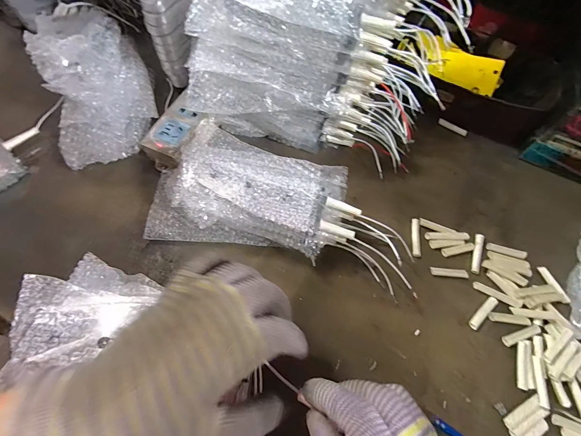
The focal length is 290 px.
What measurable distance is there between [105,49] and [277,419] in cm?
40.8

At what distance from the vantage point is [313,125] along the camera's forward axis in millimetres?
356

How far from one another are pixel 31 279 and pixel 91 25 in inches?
11.01

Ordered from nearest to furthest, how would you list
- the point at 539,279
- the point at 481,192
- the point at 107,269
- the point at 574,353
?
the point at 107,269 → the point at 574,353 → the point at 539,279 → the point at 481,192

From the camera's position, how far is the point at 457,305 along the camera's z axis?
0.996ft

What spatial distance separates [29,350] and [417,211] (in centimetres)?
37.5

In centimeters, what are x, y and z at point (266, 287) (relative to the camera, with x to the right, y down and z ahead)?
(-1.6, 4.7, 19.8)

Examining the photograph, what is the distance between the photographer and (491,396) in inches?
10.57

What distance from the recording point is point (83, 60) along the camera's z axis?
29.3 centimetres

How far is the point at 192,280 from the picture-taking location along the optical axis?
0.20 metres

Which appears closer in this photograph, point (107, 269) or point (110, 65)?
point (107, 269)

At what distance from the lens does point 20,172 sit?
1.118 ft

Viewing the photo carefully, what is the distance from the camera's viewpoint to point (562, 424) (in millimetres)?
258

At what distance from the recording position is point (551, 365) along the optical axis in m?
0.27

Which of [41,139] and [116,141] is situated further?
[41,139]

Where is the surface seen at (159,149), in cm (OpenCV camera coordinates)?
(-15.1, -7.9, 33.7)

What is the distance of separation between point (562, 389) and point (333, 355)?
20.7 cm

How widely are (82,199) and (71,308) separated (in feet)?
0.56

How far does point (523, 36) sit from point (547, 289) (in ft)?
1.13

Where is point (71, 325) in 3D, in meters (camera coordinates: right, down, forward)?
(-0.157, 0.077, 0.210)

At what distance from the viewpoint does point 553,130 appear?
0.34 m

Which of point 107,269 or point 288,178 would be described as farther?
point 288,178

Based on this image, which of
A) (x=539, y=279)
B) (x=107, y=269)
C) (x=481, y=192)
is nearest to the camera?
(x=107, y=269)
